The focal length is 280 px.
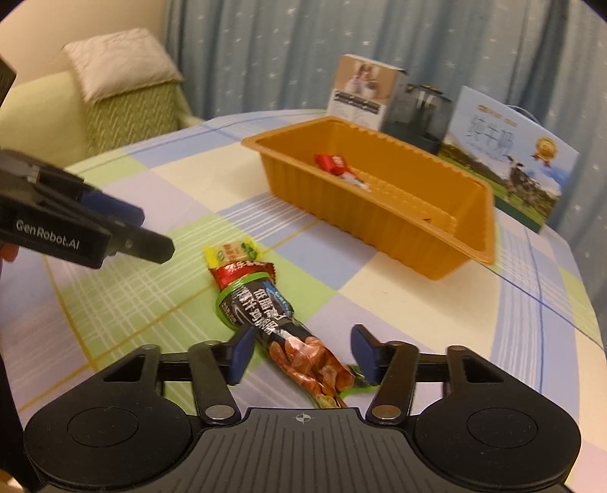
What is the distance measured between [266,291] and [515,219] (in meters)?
0.549

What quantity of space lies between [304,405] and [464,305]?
0.187 meters

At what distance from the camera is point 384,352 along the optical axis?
3.61 inches

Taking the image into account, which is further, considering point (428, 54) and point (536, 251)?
point (428, 54)

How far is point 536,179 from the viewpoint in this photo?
40.0 centimetres

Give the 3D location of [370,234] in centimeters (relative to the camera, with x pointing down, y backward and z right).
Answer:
(-2.7, -27.2, 6.6)

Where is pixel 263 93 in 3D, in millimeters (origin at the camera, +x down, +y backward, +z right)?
(-642, -934, -148)

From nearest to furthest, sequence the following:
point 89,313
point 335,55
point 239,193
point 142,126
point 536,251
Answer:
point 89,313 < point 239,193 < point 536,251 < point 335,55 < point 142,126

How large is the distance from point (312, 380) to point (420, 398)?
0.253 feet

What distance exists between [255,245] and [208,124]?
0.386m

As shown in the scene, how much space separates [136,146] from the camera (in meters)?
0.380

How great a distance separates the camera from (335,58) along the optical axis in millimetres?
721

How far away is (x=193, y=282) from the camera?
20.9 centimetres

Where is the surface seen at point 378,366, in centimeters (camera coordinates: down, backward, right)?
(3.6, -9.1, 2.6)

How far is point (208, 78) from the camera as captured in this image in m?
1.073

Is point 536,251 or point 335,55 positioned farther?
point 335,55

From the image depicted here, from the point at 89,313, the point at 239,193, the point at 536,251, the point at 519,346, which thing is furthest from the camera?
the point at 536,251

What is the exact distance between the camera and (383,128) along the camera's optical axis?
567mm

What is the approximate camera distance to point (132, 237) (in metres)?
0.150

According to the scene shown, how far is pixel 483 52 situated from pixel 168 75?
111.0cm

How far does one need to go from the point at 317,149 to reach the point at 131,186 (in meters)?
0.263

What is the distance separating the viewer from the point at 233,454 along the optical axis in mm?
44

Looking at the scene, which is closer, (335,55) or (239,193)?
(239,193)
